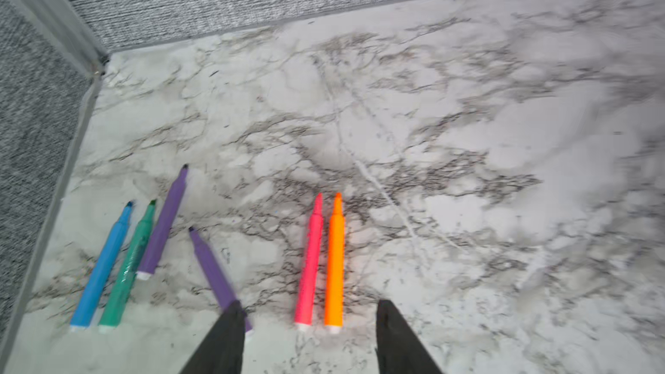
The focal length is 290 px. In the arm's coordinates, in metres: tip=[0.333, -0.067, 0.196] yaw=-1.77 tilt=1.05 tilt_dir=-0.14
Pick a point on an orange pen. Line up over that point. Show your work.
Orange pen: pixel (333, 321)
Spot straight below the gripper: (328, 335)
Error right in the image ≈ 0.005 m
Error up in the image ≈ 0.009 m
Image right, in the arm's axes = (cos(yaw), sin(yaw)) = (cos(-1.77), sin(-1.77)) = (-0.198, -0.980)
Image up, in the arm's axes = (-sin(yaw), cos(yaw)) = (0.980, -0.198)
Move = error right × image right + error up × image up = 0.005 × (-0.198, -0.980) + 0.009 × (0.980, -0.198) = (0.008, -0.007) m
New position = tip + move = (0.333, -0.067) + (0.008, -0.007) = (0.341, -0.074) m
Distance to move = √(0.008² + (-0.007)²) = 0.011 m
Lined up before moving (within 0.02 m)? 0.011 < 0.02, so yes
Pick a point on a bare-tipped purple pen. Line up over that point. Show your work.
Bare-tipped purple pen: pixel (156, 246)
Spot straight below the gripper: (328, 335)
Error right in the image ≈ -0.174 m
Error up in the image ≈ 0.074 m
Image right, in the arm's axes = (cos(yaw), sin(yaw)) = (cos(-1.77), sin(-1.77)) = (-0.198, -0.980)
Image up, in the arm's axes = (-sin(yaw), cos(yaw)) = (0.980, -0.198)
Move = error right × image right + error up × image up = -0.174 × (-0.198, -0.980) + 0.074 × (0.980, -0.198) = (0.107, 0.156) m
New position = tip + move = (0.333, -0.067) + (0.107, 0.156) = (0.440, 0.089) m
Distance to move = √(0.107² + 0.156²) = 0.189 m
Lined up before moving (within 0.02 m)? 0.189 ≥ 0.02, so no
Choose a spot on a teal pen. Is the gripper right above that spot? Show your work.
Teal pen: pixel (113, 314)
Spot straight below the gripper: (328, 335)
Error right in the image ≈ -0.202 m
Error up in the image ≈ 0.016 m
Image right, in the arm's axes = (cos(yaw), sin(yaw)) = (cos(-1.77), sin(-1.77)) = (-0.198, -0.980)
Image up, in the arm's axes = (-sin(yaw), cos(yaw)) = (0.980, -0.198)
Move = error right × image right + error up × image up = -0.202 × (-0.198, -0.980) + 0.016 × (0.980, -0.198) = (0.056, 0.195) m
New position = tip + move = (0.333, -0.067) + (0.056, 0.195) = (0.389, 0.128) m
Distance to move = √(0.056² + 0.195²) = 0.203 m
Lined up (within 0.02 m)? 0.203 ≥ 0.02, so no
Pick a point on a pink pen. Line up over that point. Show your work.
Pink pen: pixel (316, 221)
Spot straight below the gripper: (328, 335)
Error right in the image ≈ -0.007 m
Error up in the image ≈ 0.092 m
Image right, in the arm's axes = (cos(yaw), sin(yaw)) = (cos(-1.77), sin(-1.77)) = (-0.198, -0.980)
Image up, in the arm's axes = (-sin(yaw), cos(yaw)) = (0.980, -0.198)
Move = error right × image right + error up × image up = -0.007 × (-0.198, -0.980) + 0.092 × (0.980, -0.198) = (0.092, -0.011) m
New position = tip + move = (0.333, -0.067) + (0.092, -0.011) = (0.425, -0.078) m
Distance to move = √(0.092² + (-0.011)²) = 0.093 m
Lined up before moving (within 0.02 m)? 0.093 ≥ 0.02, so no
